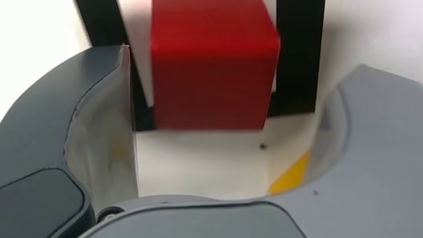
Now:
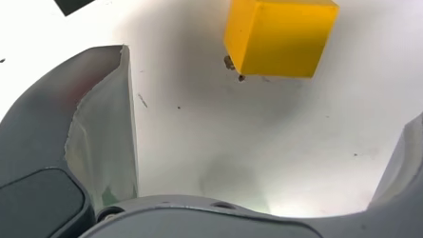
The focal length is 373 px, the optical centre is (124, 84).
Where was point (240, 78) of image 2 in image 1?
hidden
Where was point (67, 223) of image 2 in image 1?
on the gripper
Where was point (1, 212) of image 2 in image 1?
on the gripper
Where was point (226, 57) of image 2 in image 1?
hidden
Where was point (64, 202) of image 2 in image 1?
on the gripper
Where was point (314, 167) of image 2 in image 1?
out of view
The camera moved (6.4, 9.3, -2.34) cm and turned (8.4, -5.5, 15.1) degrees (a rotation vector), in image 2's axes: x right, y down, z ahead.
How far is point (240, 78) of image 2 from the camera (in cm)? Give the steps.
In image 1: hidden, so can't triangulate
Depth by eye ≈ 24.2 cm
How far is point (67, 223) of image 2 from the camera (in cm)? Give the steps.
In image 1: it moves with the camera, so can't triangulate
Depth by eye ≈ 6.5 cm
